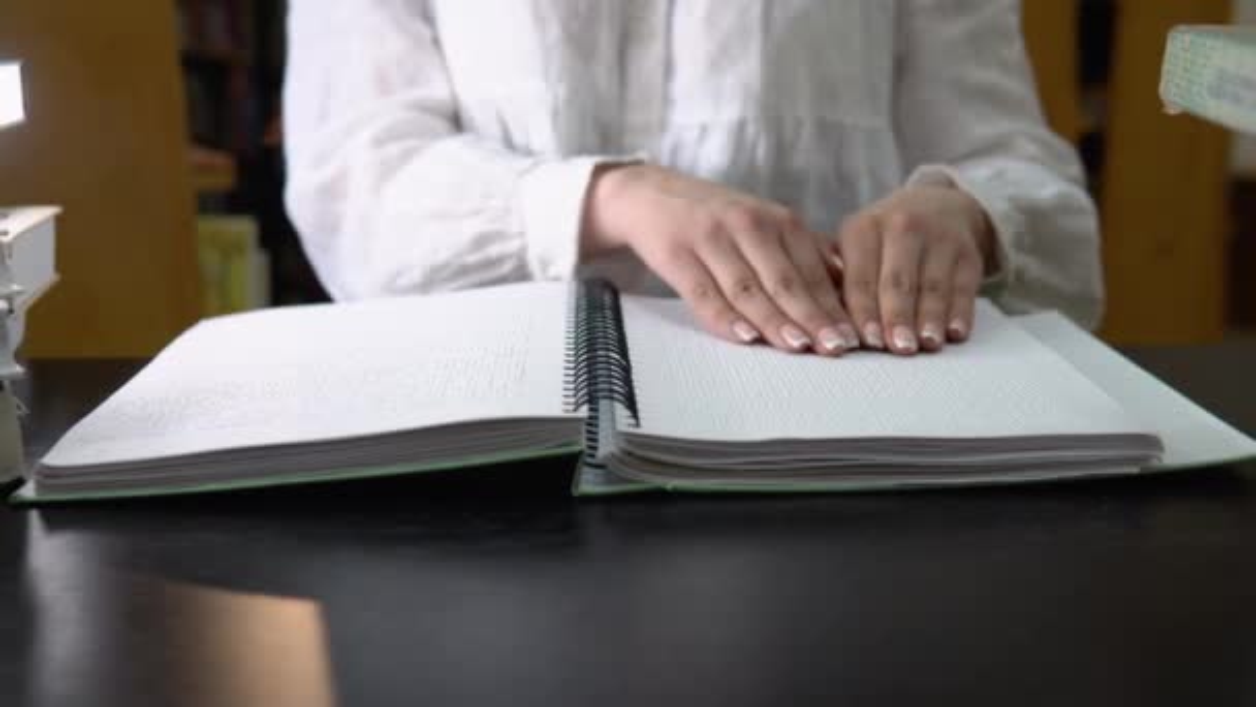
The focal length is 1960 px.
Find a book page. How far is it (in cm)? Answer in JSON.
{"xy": [337, 375], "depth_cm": 103.4}
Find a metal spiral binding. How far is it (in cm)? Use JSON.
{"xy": [598, 358], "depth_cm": 103.1}
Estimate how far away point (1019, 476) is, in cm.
96.4
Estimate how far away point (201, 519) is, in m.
0.943
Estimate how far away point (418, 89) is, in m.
1.492
